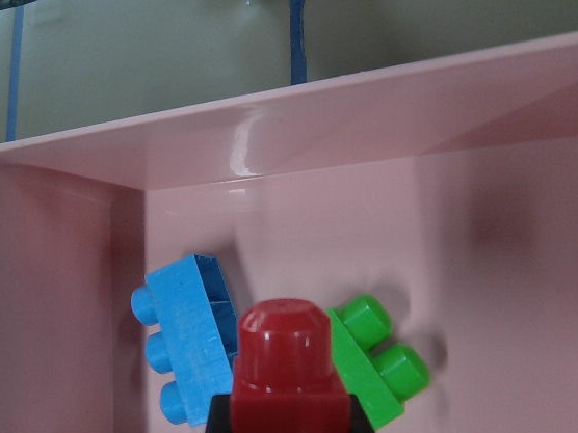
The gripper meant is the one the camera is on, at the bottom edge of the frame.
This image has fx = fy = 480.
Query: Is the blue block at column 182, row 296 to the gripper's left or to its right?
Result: left
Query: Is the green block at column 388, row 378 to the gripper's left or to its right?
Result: right
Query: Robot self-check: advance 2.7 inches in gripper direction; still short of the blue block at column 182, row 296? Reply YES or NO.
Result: YES
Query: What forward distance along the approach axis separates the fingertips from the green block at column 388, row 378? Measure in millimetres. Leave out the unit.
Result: 85
